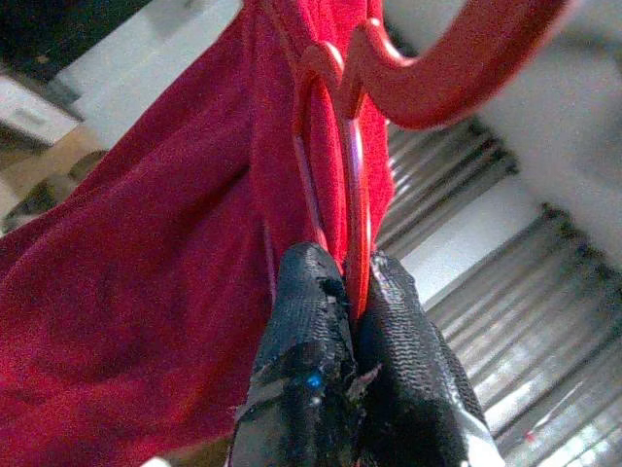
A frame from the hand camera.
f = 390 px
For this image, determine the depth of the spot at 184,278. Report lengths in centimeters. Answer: 15.4
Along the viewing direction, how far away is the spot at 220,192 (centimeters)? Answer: 15.4
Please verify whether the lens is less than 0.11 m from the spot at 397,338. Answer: yes
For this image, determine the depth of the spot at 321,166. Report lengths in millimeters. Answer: 111
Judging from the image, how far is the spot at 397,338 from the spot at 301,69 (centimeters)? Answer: 7.7
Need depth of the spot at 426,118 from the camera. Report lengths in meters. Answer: 0.053
